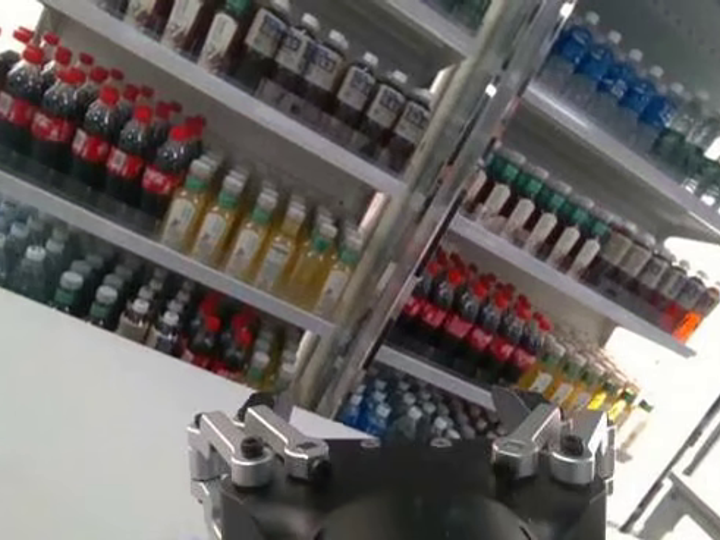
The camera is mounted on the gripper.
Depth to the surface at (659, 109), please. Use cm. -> Maybe 118.8 centimetres.
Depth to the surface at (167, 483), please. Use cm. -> Maybe 37.7 centimetres.
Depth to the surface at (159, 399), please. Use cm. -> Maybe 45.8 centimetres.
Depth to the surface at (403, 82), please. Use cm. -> Maybe 105.9 centimetres.
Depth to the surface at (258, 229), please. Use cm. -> Maybe 104.8 centimetres.
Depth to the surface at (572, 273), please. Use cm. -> Maybe 123.3 centimetres.
